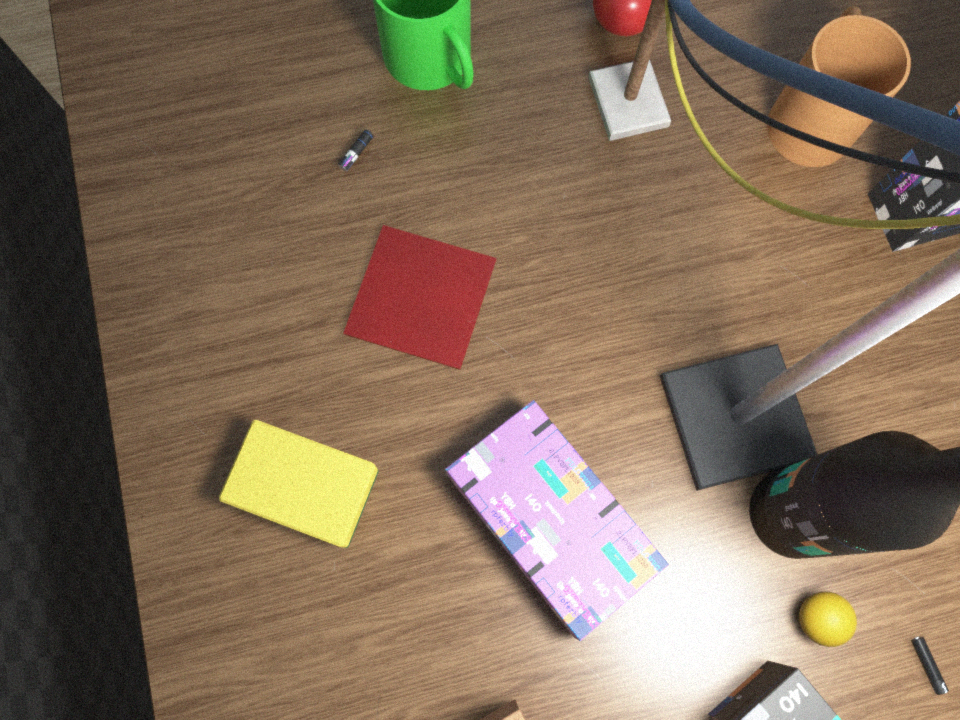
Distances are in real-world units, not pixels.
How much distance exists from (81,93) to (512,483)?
0.562 metres

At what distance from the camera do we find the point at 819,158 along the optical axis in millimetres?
796

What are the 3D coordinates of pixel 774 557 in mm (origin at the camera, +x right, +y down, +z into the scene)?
(247, 166, 720)

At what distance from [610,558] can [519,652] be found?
0.110 metres

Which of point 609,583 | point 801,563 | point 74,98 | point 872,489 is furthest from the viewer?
point 74,98

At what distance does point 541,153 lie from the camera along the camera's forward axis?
32.09 inches

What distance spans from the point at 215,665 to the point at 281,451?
180 mm

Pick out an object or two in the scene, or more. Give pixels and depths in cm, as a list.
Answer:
- ball (828, 619): 66.7 cm
- battery (929, 665): 68.9 cm

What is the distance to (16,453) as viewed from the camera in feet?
2.840

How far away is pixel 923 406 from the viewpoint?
29.67 inches

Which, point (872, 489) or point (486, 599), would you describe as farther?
point (486, 599)

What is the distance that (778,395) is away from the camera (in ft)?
2.065

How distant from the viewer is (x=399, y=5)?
0.824m

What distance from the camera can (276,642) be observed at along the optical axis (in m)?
0.701

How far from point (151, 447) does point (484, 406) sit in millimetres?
291

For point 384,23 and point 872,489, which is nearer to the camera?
point 872,489

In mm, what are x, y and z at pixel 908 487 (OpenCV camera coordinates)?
(251, 75, 502)

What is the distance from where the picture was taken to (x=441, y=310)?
2.528 feet
